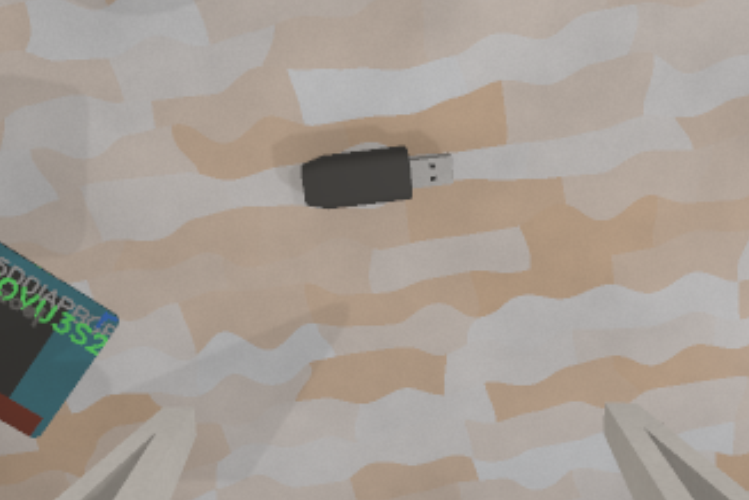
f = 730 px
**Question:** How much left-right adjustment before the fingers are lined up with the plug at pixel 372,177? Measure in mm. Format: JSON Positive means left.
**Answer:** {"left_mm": 6}

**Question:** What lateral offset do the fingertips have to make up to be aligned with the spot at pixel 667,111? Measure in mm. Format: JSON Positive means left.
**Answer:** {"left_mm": -78}

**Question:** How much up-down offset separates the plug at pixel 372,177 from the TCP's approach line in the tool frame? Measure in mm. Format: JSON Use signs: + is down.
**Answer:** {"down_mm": -15}

